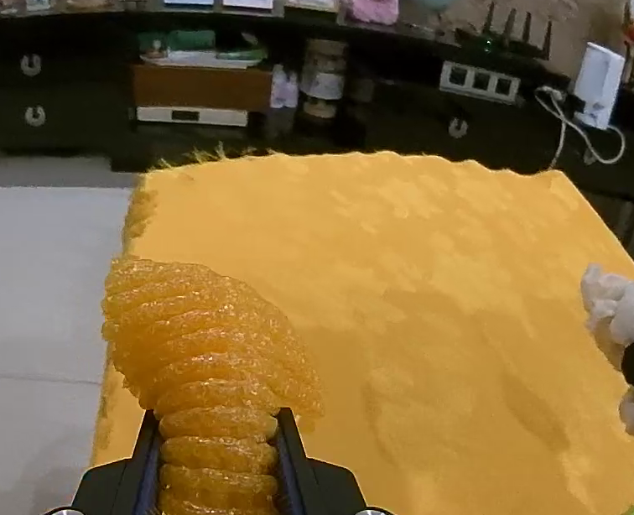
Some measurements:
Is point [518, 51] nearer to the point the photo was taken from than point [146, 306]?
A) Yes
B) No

B

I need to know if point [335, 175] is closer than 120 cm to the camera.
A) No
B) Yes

B

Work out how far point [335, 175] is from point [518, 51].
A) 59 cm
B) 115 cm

B

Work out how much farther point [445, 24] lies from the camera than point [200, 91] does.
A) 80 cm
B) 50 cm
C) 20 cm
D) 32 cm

C

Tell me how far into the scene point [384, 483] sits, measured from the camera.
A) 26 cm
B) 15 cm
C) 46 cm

A

